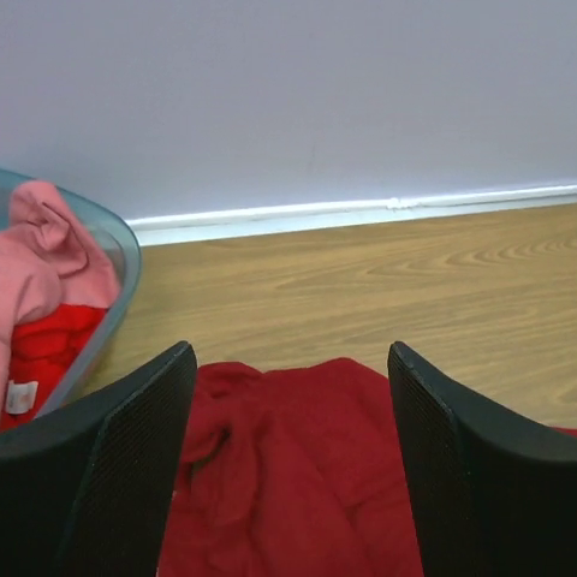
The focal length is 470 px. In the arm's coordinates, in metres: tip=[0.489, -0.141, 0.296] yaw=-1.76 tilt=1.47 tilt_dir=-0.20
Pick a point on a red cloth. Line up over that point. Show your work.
Red cloth: pixel (291, 489)
Where the gripper would land: (269, 505)
Gap right in the picture ≈ 0.017 m
Gap up in the picture ≈ 0.012 m
Picture right, in the arm's axes = (cos(yaw), sin(yaw)) = (cos(-1.76), sin(-1.76)) = (-0.188, -0.982)
Picture up, in the arm's axes = (-sin(yaw), cos(yaw)) = (0.982, -0.188)
Move = gap right * picture right + gap up * picture up = 0.017 * (-0.188, -0.982) + 0.012 * (0.982, -0.188) = (0.009, -0.019) m
Goal = tip + move = (0.489, -0.141) + (0.009, -0.019) = (0.498, -0.160) m
Distance to move = sqrt(0.009^2 + (-0.019)^2) = 0.021 m
Lined up before the move (within 0.02 m)? 0.021 >= 0.02, so no
